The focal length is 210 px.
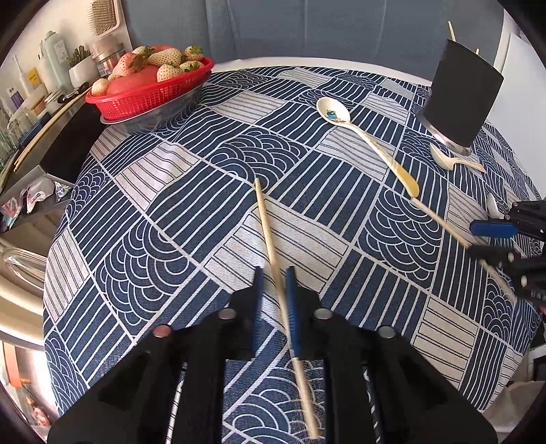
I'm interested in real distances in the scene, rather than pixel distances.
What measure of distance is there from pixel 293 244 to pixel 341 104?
18.8cm

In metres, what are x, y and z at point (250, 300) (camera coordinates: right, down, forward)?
(-0.009, 0.035, 0.089)

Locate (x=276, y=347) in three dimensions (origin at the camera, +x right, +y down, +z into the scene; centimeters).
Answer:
(0.3, 7.2, 10.6)

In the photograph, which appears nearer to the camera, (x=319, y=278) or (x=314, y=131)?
(x=319, y=278)

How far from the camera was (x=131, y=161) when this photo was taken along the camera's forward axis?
0.19 m

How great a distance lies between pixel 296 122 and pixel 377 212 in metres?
0.14

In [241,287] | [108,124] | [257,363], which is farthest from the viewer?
[108,124]

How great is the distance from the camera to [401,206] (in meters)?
0.16

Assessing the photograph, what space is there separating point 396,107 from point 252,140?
0.801 feet

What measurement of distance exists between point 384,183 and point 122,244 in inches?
9.18

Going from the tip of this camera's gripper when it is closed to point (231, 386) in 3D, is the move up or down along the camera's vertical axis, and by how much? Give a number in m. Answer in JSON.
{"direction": "down", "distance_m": 0.060}

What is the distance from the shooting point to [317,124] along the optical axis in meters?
0.21

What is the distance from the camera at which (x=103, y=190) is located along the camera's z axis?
16.8 cm

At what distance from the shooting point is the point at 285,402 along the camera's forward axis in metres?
0.09

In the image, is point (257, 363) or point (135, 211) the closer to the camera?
point (257, 363)

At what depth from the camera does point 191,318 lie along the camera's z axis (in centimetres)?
11.4

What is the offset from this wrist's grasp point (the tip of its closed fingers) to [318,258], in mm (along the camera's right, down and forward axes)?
(31, -11, 4)

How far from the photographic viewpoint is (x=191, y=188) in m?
0.17

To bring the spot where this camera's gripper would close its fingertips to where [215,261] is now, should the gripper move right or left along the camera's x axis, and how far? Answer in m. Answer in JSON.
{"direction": "left", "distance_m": 0.037}

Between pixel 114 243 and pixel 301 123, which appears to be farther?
pixel 301 123

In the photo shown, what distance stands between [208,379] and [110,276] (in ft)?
0.44

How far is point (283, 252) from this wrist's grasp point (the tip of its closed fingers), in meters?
0.02

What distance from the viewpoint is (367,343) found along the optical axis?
63mm

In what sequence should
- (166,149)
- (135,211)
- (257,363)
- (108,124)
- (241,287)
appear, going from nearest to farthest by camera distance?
(257,363), (241,287), (135,211), (166,149), (108,124)

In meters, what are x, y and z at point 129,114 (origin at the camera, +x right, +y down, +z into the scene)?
(-0.156, -0.117, 0.167)

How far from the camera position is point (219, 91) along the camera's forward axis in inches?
10.71

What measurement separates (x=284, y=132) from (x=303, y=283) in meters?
0.16
